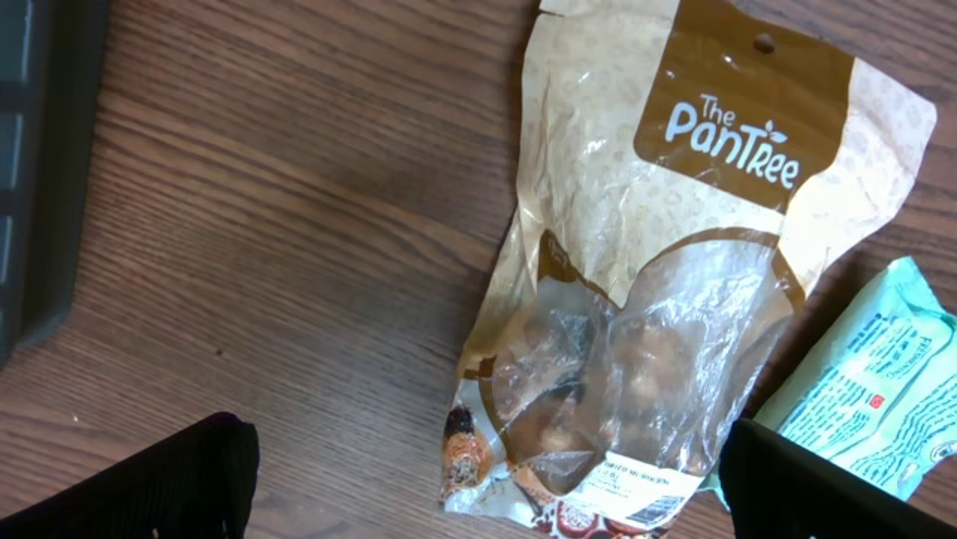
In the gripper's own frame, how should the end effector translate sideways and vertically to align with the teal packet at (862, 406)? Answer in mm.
150 to the right, 58 down
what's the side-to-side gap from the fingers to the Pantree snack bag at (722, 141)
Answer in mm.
80 to the right
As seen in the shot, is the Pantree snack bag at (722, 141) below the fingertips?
no
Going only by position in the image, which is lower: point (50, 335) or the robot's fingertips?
the robot's fingertips
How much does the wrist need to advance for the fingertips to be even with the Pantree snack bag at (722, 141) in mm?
89
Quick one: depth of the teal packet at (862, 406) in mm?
187
